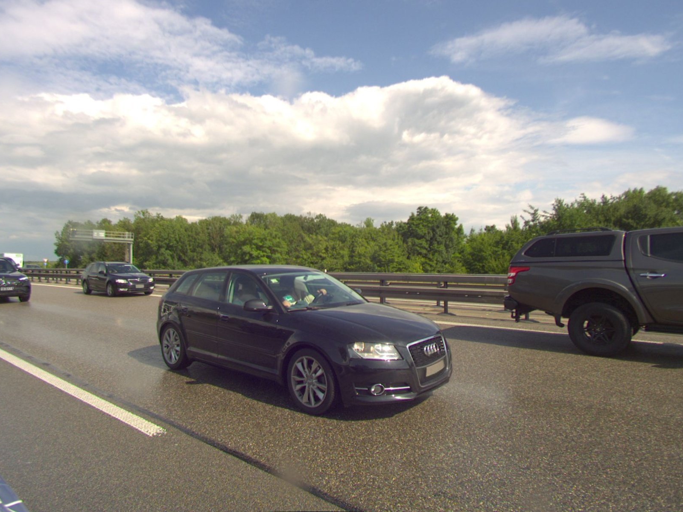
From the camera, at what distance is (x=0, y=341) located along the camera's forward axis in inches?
302

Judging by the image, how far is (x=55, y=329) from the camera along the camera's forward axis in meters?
9.15

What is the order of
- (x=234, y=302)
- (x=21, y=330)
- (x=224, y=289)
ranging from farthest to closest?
(x=21, y=330) → (x=224, y=289) → (x=234, y=302)

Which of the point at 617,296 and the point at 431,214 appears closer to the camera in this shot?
the point at 617,296

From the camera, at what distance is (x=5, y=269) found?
17066mm

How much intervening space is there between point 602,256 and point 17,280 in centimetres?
1865

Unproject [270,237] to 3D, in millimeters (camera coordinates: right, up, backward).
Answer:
(-11099, 2762, -65426)

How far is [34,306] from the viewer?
14.4 m

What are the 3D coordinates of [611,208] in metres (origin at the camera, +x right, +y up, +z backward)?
(31.61, 5.46, -52.13)

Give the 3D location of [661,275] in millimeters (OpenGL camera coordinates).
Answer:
(4301, -260, -6026)

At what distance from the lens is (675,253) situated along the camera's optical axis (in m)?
6.07

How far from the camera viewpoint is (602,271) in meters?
6.47

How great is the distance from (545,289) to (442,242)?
58504mm

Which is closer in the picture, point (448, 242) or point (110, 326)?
point (110, 326)

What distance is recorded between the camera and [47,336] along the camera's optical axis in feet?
26.7

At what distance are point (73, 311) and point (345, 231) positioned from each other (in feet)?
194

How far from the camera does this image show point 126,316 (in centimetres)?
1117

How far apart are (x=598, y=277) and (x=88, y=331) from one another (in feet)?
30.9

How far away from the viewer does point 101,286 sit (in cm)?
1769

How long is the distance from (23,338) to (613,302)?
10272 millimetres

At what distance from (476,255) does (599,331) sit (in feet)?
170

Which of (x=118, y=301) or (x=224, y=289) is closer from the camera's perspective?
(x=224, y=289)

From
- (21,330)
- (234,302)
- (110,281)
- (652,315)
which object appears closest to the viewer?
(234,302)
